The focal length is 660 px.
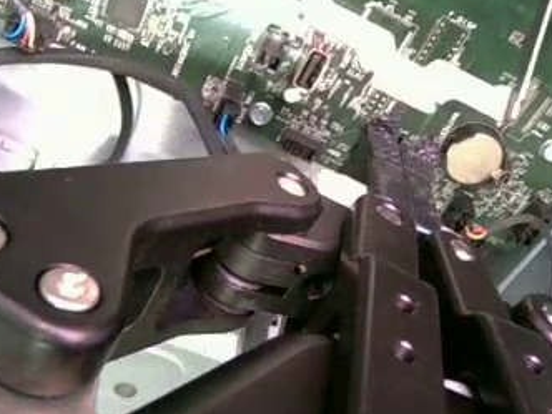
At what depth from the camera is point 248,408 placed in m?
0.07

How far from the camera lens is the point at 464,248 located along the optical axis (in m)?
0.13

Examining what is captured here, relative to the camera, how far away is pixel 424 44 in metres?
0.21

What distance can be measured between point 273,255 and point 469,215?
0.451ft

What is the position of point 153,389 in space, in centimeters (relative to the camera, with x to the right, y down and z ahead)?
(-3.4, 5.1, 18.5)

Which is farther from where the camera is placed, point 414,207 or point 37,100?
point 37,100

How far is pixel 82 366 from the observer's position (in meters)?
0.07

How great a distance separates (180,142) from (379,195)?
0.13m

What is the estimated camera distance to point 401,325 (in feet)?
0.28

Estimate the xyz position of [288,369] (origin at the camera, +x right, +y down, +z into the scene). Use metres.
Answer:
(0.002, 0.020, 0.080)

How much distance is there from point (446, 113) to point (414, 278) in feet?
0.43

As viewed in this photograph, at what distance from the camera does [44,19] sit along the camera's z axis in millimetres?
213

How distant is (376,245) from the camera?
0.11 metres

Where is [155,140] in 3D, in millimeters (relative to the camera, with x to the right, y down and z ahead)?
(-44, -25, 250)

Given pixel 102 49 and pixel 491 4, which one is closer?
pixel 491 4

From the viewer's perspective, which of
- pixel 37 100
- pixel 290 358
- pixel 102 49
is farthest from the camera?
pixel 37 100

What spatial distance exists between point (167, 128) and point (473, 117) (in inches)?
4.32

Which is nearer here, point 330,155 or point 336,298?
point 336,298

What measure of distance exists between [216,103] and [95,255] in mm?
150

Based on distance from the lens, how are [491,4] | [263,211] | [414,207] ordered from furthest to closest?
[491,4] → [414,207] → [263,211]

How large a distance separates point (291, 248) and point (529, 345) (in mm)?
40

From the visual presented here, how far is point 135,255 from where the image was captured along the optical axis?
0.09 meters

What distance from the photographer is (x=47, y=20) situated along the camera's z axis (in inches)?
8.40
